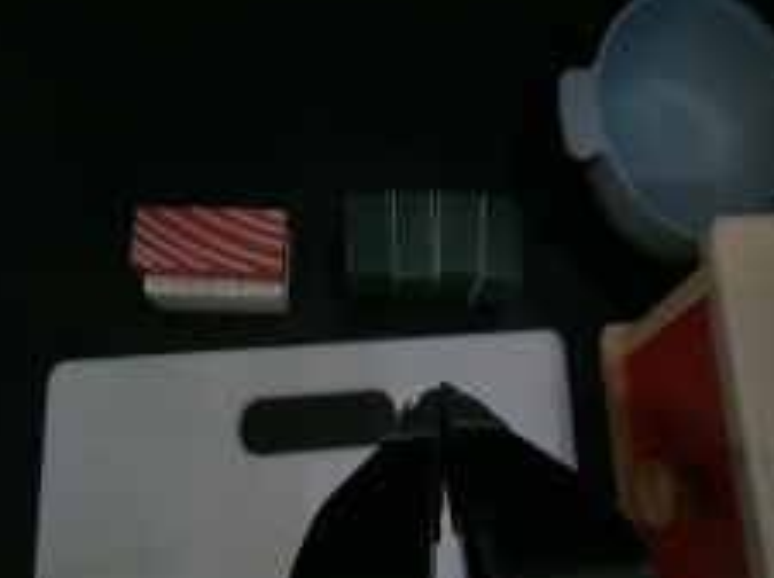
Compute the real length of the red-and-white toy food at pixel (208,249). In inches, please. ~3.2 inches
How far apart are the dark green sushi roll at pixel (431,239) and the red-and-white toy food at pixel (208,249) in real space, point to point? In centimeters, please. ~11.9 centimeters
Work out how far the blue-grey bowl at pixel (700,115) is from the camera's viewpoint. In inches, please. ~13.9 inches
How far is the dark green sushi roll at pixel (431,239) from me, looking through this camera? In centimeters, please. ~28.4 centimeters
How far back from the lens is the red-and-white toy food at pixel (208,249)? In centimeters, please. ~28.7 centimeters
